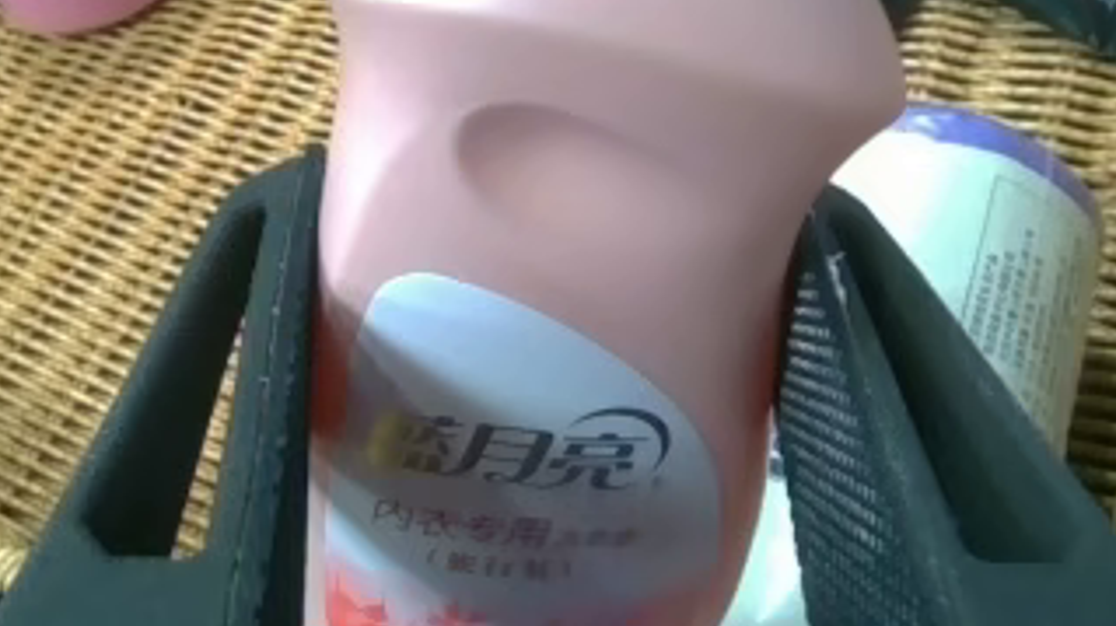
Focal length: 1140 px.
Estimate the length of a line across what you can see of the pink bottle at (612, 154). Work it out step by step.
Real span: about 4.2 cm
Endpoints: (330, 150), (841, 159)
Span in the image = sqrt((841 - 330)^2 + (159 - 150)^2) = 511 px
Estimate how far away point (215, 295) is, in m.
0.101
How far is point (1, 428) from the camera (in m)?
0.301
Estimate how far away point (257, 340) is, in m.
0.094
